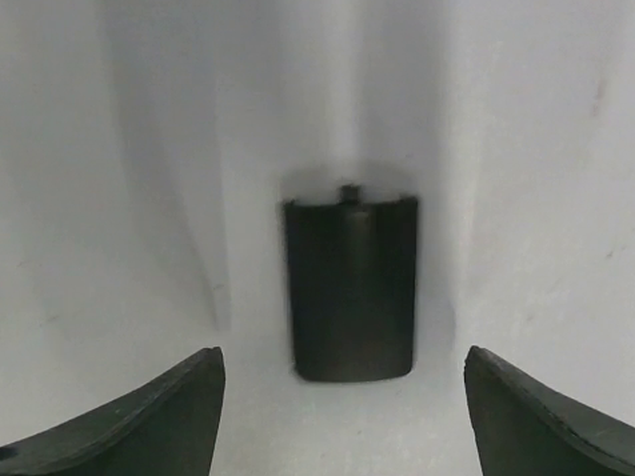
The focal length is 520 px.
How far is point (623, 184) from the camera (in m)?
0.147
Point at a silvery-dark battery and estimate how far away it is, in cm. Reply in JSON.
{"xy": [351, 247], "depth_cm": 14.3}
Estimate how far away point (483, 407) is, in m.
0.130
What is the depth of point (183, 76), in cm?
12.8
